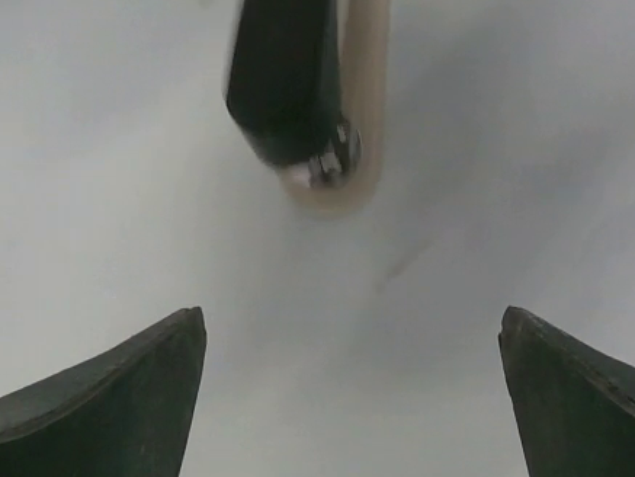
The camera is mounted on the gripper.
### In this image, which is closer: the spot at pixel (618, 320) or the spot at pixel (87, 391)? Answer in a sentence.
Out of the spot at pixel (618, 320) and the spot at pixel (87, 391), closest to the camera is the spot at pixel (87, 391).

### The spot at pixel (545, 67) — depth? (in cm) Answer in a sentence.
The spot at pixel (545, 67) lies at roughly 18.7 cm from the camera.

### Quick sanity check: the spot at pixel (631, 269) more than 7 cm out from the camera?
Yes

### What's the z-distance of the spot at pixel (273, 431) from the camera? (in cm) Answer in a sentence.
The z-distance from the camera to the spot at pixel (273, 431) is 19.3 cm.

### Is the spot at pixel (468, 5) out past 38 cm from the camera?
No

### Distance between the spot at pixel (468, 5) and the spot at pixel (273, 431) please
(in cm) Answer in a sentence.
As the crow flies, the spot at pixel (468, 5) to the spot at pixel (273, 431) is 16.4 cm.

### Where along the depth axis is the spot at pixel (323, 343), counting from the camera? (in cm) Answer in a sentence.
The range from the camera to the spot at pixel (323, 343) is 19.4 cm.

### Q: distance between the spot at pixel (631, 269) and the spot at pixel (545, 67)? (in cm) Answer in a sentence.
In the real scene, the spot at pixel (631, 269) and the spot at pixel (545, 67) are separated by 7.3 cm, point to point.

